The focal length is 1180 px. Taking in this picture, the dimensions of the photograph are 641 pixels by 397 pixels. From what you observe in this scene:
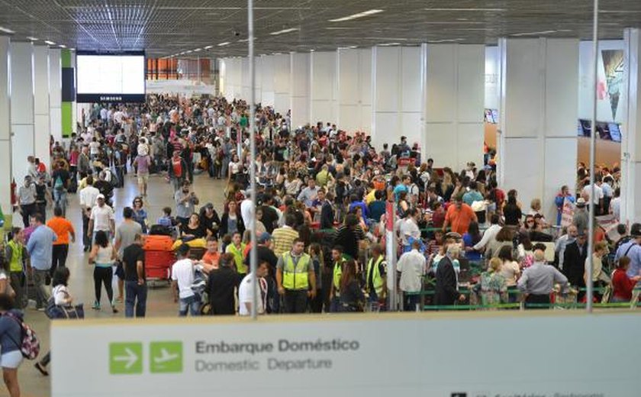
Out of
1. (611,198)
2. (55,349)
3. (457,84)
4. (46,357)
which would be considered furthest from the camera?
(457,84)

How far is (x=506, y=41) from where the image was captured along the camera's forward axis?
2586 cm

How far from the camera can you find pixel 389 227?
46.1 ft

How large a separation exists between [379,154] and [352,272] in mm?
20298

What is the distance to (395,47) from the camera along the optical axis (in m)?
35.3

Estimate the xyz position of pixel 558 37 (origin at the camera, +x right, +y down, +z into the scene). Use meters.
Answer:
(5.13, -3.47, 25.56)

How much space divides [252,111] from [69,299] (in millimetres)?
6026

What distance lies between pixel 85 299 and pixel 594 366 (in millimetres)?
11465

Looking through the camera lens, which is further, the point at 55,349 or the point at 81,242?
the point at 81,242

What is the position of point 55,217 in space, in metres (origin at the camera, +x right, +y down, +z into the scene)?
(-3.98, 0.29, 17.78)

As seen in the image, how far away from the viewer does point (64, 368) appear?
6688mm

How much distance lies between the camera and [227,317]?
6.99 metres

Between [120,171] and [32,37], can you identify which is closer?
[32,37]

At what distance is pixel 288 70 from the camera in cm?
5553

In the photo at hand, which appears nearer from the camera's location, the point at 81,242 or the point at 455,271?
the point at 455,271

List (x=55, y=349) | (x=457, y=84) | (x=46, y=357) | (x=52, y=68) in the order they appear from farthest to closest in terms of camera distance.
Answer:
(x=52, y=68), (x=457, y=84), (x=46, y=357), (x=55, y=349)

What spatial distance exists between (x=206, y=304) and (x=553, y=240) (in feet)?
24.4

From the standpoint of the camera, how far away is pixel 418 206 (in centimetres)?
2172

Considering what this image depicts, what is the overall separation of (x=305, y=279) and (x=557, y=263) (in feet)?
14.8

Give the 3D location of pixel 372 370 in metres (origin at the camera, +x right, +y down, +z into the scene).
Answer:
(0.30, 1.00, 6.88)

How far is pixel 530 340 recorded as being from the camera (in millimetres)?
7027

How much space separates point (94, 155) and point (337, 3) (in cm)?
1841

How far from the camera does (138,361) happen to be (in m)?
6.72
